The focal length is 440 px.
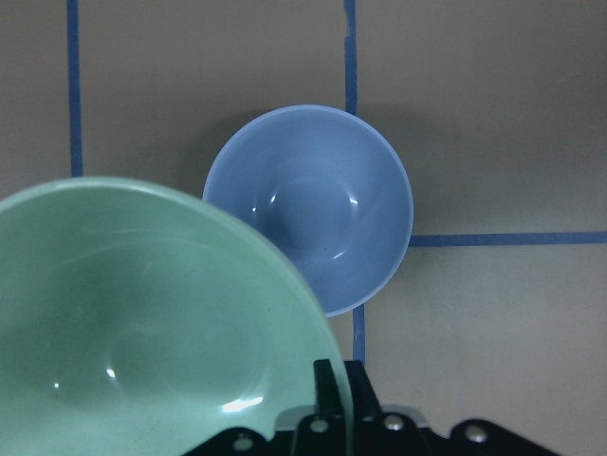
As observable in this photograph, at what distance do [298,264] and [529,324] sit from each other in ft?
0.69

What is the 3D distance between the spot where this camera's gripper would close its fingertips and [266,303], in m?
0.04

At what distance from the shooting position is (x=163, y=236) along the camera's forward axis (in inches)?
6.66

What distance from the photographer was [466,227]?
0.38 m

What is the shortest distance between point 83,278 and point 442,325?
0.993 ft

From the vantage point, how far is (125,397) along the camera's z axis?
186 mm

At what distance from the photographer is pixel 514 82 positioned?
1.241 feet

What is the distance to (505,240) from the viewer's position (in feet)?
1.26

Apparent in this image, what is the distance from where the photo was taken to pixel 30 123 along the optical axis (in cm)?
38.0

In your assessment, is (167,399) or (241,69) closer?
(167,399)

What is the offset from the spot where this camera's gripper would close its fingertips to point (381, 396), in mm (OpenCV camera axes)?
(54, 90, 228)

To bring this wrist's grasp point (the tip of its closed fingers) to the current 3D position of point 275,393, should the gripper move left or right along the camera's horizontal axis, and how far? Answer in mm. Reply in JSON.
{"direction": "left", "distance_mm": 25}

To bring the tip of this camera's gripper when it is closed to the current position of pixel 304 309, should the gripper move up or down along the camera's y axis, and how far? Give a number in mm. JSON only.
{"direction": "up", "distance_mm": 28}

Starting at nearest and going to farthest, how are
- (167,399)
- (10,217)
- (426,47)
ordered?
(10,217) < (167,399) < (426,47)

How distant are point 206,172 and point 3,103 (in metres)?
0.19

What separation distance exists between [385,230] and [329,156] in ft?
0.25

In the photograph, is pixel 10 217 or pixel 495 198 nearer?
pixel 10 217

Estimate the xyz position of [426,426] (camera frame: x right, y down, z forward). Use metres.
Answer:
(0.032, 0.052, 0.117)

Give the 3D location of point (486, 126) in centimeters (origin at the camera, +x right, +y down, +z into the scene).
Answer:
(15.5, -8.9, 38.0)

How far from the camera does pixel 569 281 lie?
38.4 centimetres

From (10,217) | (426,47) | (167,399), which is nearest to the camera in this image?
(10,217)

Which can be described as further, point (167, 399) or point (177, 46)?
point (177, 46)

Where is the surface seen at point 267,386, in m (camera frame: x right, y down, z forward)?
(-0.016, 0.065, 0.183)

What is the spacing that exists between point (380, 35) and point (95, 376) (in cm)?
33.6

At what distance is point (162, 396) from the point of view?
18.8 centimetres

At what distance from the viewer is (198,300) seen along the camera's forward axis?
0.599 feet

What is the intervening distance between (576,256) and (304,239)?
0.778 ft
